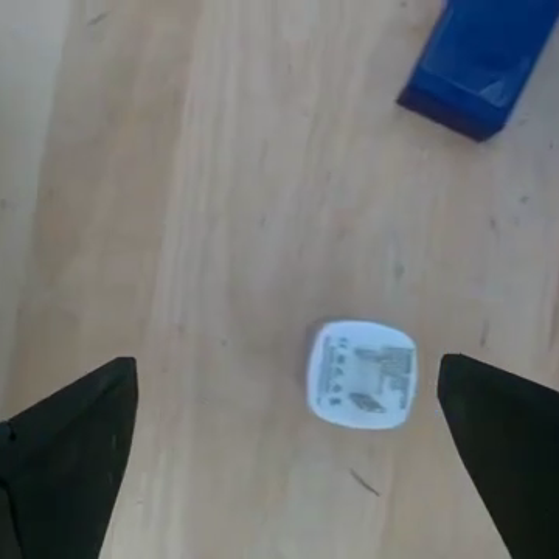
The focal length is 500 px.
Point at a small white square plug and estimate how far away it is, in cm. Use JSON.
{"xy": [364, 373], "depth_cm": 14.0}
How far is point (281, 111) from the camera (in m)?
0.181
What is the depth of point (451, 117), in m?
0.171
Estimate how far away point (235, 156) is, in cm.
18.1
